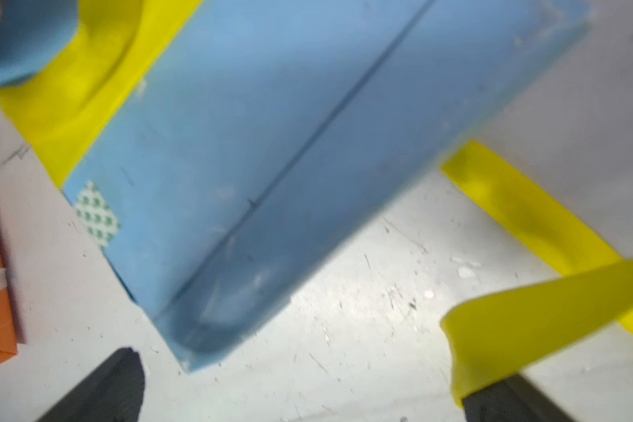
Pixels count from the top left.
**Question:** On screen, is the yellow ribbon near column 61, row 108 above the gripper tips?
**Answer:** Yes

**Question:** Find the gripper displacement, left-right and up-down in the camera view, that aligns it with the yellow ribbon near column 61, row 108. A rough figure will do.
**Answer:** Left 0.08 meters; up 0.06 meters

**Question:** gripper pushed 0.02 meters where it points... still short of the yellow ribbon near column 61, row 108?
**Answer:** Yes

